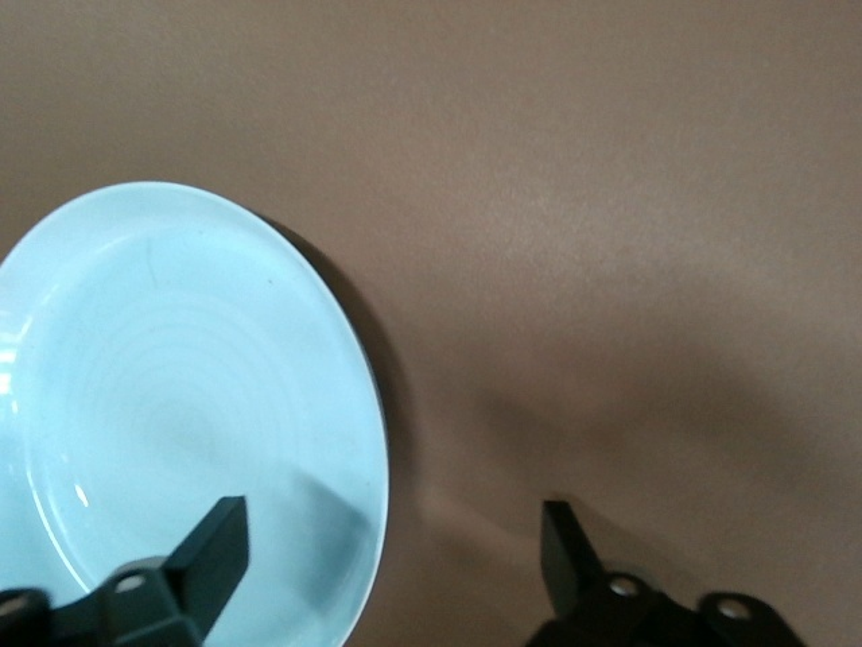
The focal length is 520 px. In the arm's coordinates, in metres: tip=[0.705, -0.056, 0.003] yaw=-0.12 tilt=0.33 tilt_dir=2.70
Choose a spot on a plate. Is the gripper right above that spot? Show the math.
Plate: at (177, 406)
Going straight down, the gripper lands at: (401, 514)
Offset right in the image ≈ -0.086 m
Offset up in the image ≈ 0.031 m
Image right, in the arm's axes = (cos(yaw), sin(yaw)) = (cos(-0.12), sin(-0.12)) = (0.993, -0.120)
Image up, in the arm's axes = (-sin(yaw), cos(yaw)) = (0.120, 0.993)
Move = offset right · image right + offset up · image up = -0.086 · (0.993, -0.120) + 0.031 · (0.120, 0.993) = (-0.082, 0.041) m
New position = tip + move = (0.705, -0.056) + (-0.082, 0.041) = (0.623, -0.015) m
Distance to move = √((-0.082)² + 0.041²) = 0.092 m
Lined up (within 0.02 m)? 0.092 ≥ 0.02, so no
